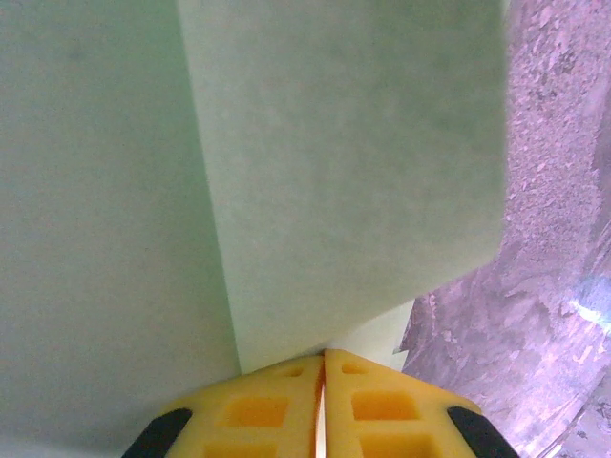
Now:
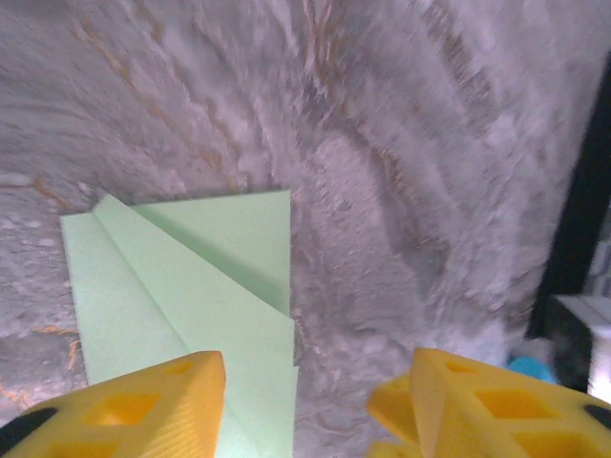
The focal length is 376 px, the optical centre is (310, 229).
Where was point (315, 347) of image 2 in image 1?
[446, 333]
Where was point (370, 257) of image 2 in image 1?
[563, 174]
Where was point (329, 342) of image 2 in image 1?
[467, 321]
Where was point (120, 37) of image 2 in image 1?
out of view
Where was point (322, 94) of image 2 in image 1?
out of view
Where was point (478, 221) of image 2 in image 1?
out of view
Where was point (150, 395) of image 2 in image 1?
on the gripper
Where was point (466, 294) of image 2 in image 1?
out of view
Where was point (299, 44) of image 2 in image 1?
out of view
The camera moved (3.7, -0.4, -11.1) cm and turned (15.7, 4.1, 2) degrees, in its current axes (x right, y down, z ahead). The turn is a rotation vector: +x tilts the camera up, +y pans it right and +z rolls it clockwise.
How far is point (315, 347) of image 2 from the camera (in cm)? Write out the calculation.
Match in image 1: (446, 333)
Lens distortion: small
With the camera's turn undone = (446, 333) rotated by (-15.7, -4.1, -2) degrees = (436, 447)
Parallax in x = 436 − 315 = 121 px
Pixels from centre = 436 − 310 = 126 px
Depth = (focal length × move right − pixels from centre × move ahead) ÷ parallax = (376 × 3.7 − 126 × (-11.1)) ÷ 121 = (1391.2 − (-1398.6)) ÷ 121 = 2789.8 ÷ 121 = 23.1 cm
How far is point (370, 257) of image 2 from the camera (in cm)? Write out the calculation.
Match in image 1: (563, 174)
Lens distortion: small
With the camera's turn undone = (563, 174) rotated by (-15.7, -4.1, -2) degrees = (524, 270)
Parallax in x = 524 − 370 = 154 px
Pixels from centre = 524 − 310 = 214 px
Depth = (focal length × move right − pixels from centre × move ahead) ÷ parallax = (376 × 3.7 − 214 × (-11.1)) ÷ 154 = (1391.2 − (-2375.4)) ÷ 154 = 3766.6 ÷ 154 = 24.5 cm
